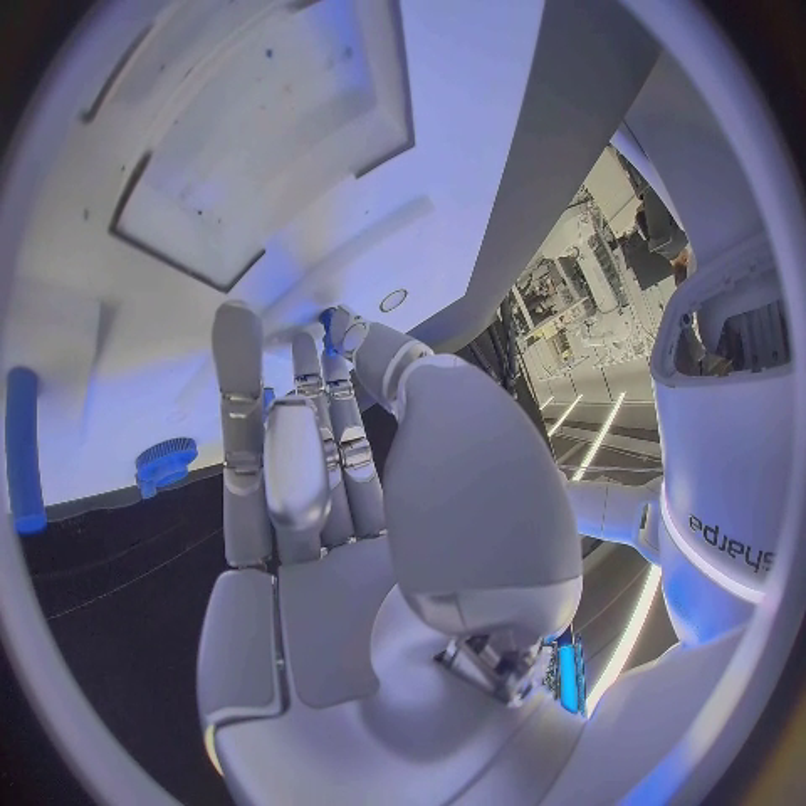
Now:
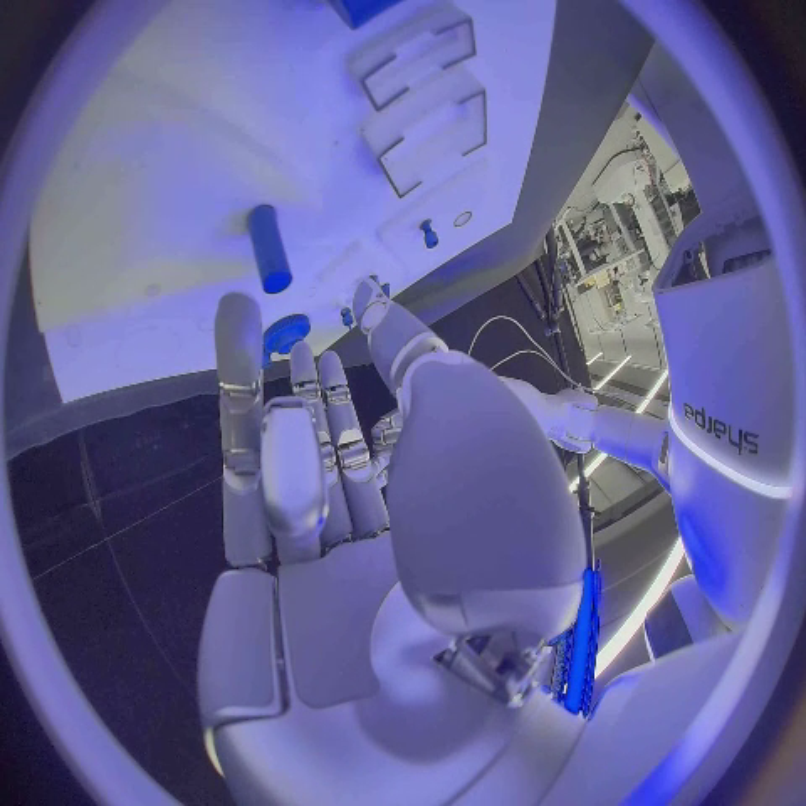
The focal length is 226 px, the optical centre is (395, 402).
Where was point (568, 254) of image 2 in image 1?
[515, 310]
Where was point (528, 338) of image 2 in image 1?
hidden
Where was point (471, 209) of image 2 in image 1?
[404, 286]
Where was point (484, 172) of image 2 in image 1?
[423, 226]
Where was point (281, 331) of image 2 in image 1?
[158, 465]
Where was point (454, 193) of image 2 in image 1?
[372, 266]
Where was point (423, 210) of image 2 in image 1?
[320, 299]
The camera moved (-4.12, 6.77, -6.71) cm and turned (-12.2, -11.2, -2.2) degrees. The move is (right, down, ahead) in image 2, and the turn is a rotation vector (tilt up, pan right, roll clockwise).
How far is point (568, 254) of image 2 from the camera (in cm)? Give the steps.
Match in image 1: (515, 310)
Lens distortion: too large to triangulate
Depth ≈ 241.2 cm
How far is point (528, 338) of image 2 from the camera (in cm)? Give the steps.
Match in image 1: hidden, so can't triangulate
Depth ≈ 68.3 cm
